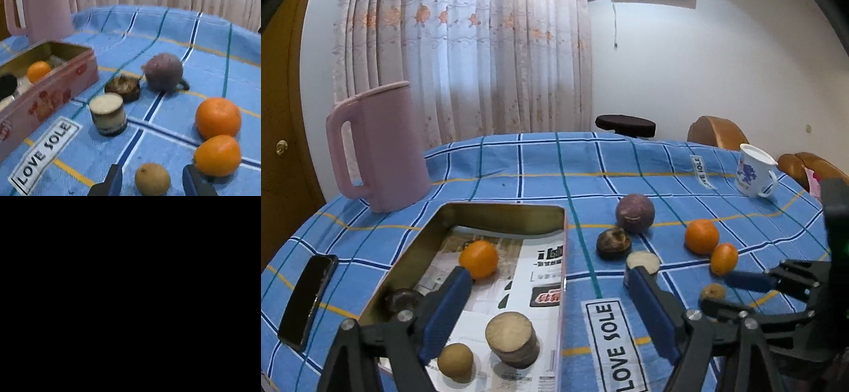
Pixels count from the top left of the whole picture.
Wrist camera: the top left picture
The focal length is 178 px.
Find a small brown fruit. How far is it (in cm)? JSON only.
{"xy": [152, 180], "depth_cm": 12.0}
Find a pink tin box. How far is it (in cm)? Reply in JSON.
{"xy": [39, 109], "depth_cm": 17.3}
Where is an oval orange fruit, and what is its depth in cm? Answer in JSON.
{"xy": [217, 155], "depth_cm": 12.7}
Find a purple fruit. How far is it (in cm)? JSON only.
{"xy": [163, 71], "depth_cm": 19.8}
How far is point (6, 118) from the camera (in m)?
0.136
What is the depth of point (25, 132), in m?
0.164
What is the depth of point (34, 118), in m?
0.169
